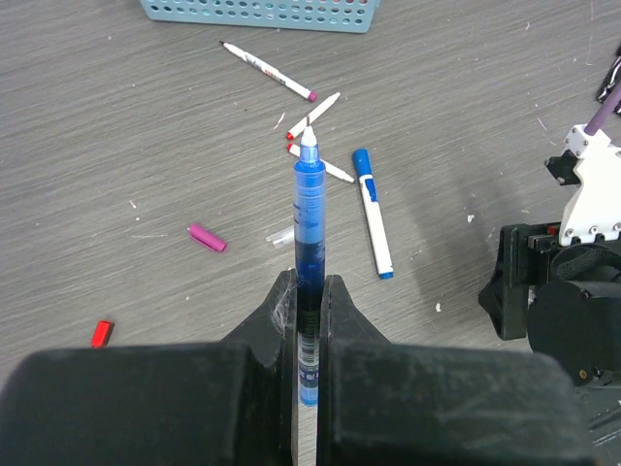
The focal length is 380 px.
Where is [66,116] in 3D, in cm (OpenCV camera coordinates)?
(-27.7, -13.4, 42.7)

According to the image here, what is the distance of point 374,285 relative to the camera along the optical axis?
1.309 feet

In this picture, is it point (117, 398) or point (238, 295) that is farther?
point (238, 295)

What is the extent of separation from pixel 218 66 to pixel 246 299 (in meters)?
0.28

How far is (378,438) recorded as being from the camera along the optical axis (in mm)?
31

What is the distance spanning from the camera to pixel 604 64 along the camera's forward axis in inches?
18.52

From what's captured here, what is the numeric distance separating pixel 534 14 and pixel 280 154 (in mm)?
378

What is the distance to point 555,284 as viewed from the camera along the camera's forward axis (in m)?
0.21

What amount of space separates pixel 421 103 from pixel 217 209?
26.7 cm

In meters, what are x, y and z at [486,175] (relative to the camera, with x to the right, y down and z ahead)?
(0.200, -0.068, 0.432)

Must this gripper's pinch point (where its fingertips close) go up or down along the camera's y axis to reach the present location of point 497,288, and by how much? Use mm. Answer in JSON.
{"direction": "down", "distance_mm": 32}

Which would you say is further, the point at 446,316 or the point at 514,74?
the point at 514,74

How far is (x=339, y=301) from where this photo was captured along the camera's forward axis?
0.11m

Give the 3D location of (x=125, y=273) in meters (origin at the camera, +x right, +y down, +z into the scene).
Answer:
(-0.192, 0.040, 0.391)

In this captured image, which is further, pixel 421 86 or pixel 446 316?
pixel 421 86

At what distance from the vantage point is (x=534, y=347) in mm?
230

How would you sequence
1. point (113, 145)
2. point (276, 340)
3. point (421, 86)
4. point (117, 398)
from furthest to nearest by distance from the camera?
1. point (421, 86)
2. point (113, 145)
3. point (276, 340)
4. point (117, 398)

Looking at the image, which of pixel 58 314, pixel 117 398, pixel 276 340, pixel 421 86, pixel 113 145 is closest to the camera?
pixel 117 398

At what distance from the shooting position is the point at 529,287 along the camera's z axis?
0.31 m

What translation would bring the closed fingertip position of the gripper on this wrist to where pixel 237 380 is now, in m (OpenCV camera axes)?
(-0.005, -0.004, -0.114)

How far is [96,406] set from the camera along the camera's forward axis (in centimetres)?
3.2

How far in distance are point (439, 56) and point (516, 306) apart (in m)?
0.32

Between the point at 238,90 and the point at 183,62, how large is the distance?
75mm

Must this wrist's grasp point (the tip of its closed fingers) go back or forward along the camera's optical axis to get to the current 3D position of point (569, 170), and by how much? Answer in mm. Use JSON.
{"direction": "forward", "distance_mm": 132}

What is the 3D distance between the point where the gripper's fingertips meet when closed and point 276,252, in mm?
255

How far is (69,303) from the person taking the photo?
38.2 cm

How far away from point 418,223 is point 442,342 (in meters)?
0.13
